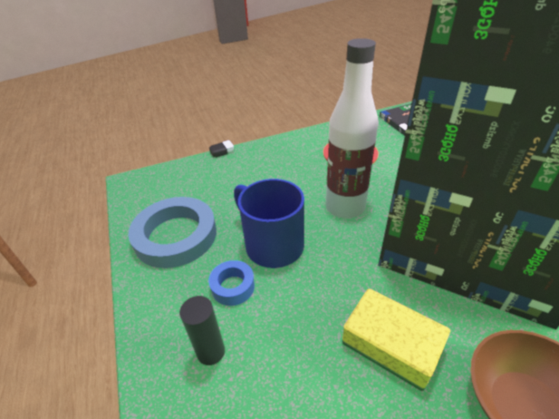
[request] Report the point-to-point distance between the sponge at (395,338) and the mug at (272,235).
[reply] 7 in
[request] Report the point-to-point distance between the cylinder at (203,329) and the spot at (282,354).
[reply] 4 in
[request] Report the point-to-point distance between the bottle at (352,135) and the spot at (520,22).
[reply] 8 in
